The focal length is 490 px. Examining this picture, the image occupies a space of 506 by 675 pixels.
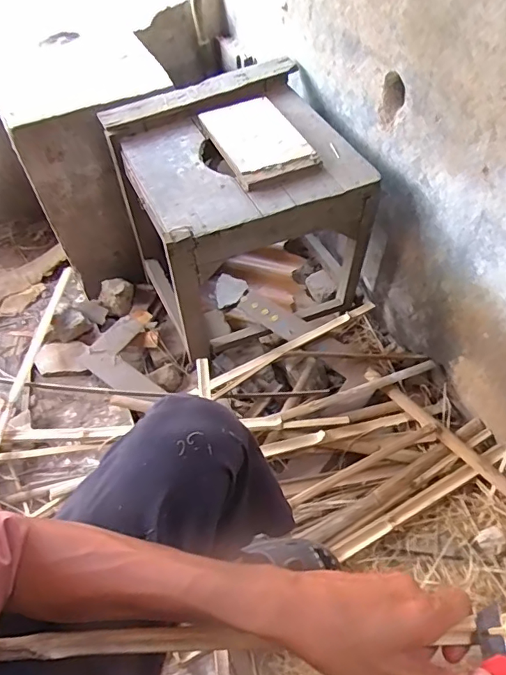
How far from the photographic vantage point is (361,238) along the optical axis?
3.308 feet

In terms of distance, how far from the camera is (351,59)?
95.7 cm

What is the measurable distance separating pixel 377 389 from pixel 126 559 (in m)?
0.793

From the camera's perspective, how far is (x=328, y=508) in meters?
0.963

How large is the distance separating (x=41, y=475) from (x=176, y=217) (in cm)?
61.3

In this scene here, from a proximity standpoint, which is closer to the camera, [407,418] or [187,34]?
[407,418]

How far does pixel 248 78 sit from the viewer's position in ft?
3.572

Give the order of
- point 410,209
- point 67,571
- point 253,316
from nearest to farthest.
point 67,571
point 410,209
point 253,316

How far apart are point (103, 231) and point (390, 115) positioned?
2.456ft

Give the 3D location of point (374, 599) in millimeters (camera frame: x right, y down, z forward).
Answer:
(83, 180, 337)

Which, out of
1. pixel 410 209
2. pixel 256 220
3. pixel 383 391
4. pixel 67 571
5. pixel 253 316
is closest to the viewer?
pixel 67 571

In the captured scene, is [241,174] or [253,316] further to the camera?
[253,316]

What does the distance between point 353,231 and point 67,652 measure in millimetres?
827

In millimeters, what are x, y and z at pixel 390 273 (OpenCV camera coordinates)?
(316, -148, 1133)

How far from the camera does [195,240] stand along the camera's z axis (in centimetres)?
85.2

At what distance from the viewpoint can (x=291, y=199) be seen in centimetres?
89.8

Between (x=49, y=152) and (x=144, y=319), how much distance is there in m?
0.425

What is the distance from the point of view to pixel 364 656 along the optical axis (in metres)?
0.319

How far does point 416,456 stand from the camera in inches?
39.72

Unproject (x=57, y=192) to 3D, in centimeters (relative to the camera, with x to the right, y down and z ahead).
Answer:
(-46.6, -34.6, 117.2)

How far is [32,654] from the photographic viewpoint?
1.402ft

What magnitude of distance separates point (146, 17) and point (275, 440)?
4.138ft
